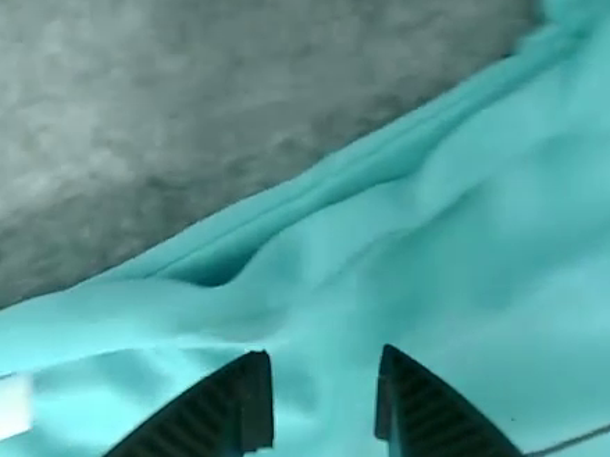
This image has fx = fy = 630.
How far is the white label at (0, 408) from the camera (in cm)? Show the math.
Actual size ≈ 1.3 cm
Edge pixels: (0, 378), (0, 441)
Apparent size = 441 - 378 = 63 px
Distance from the camera = focal length * actual size / apparent size = 630 * 1.3 / 63 = 13.0 cm
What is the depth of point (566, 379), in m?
0.152
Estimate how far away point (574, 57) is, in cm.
12.0
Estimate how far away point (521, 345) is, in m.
0.143
